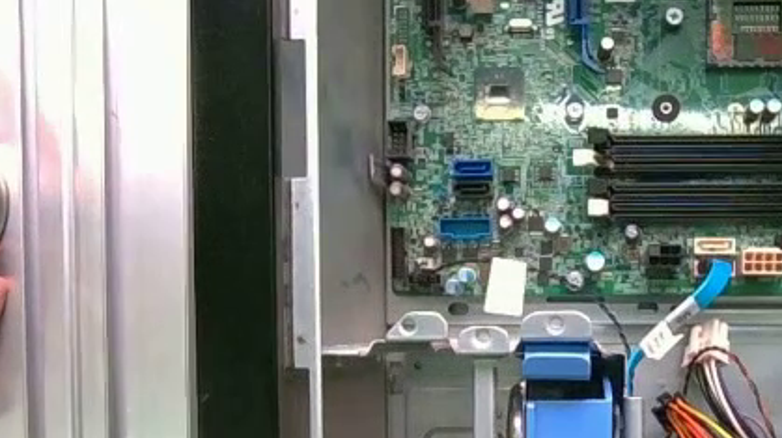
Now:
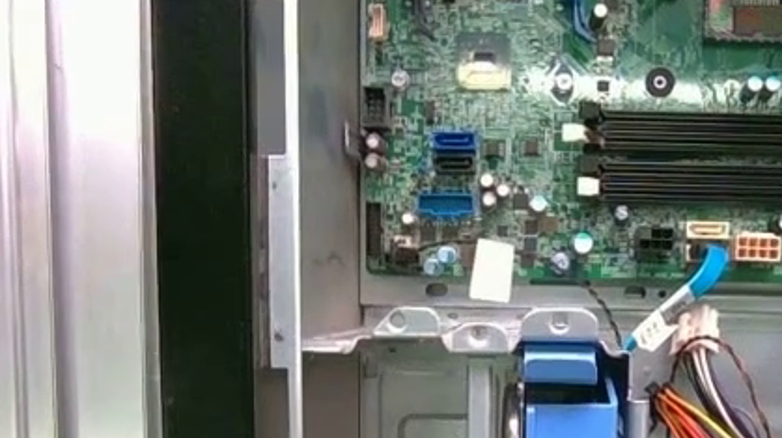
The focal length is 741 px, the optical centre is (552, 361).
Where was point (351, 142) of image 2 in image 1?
[376, 172]
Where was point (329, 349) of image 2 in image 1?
[347, 352]
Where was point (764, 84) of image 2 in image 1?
[765, 107]
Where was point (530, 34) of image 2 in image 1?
[543, 67]
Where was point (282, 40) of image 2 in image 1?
[304, 77]
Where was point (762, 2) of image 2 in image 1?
[762, 30]
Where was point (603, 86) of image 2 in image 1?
[612, 113]
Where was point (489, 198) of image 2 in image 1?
[506, 221]
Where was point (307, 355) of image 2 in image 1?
[328, 358]
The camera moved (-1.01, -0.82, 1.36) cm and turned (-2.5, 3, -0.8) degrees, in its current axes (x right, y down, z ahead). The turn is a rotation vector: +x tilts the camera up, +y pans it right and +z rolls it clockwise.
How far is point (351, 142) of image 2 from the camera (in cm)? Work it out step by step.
Same point in image 1: (376, 172)
Lens distortion: small
With the camera's turn undone = (376, 172) rotated by (2.5, -3, 0.8) degrees = (335, 131)
Parallax in x = 335 - 351 = -16 px
Pixels from centre = 335 - 552 = -217 px
Depth = (focal length × move right - pixels from centre × move ahead) / parallax = (741 × (-1.01) - (-217) × 1.36) / (-16) = (-748.41 - (-295.12)) / (-16) = -453.29 / (-16) = 28.3 cm
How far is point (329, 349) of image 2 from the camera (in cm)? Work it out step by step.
Same point in image 1: (347, 352)
Lens distortion: small
With the camera's turn undone = (347, 352) rotated by (2.5, -3, 0.8) degrees = (305, 316)
Parallax in y = 316 - 349 = -33 px
Pixels from centre = 316 - 361 = -45 px
Depth = (focal length × move down - pixels from centre × move ahead) / parallax = (741 × (-0.82) - (-45) × 1.36) / (-33) = (-607.62 - (-61.2)) / (-33) = -546.42 / (-33) = 16.6 cm
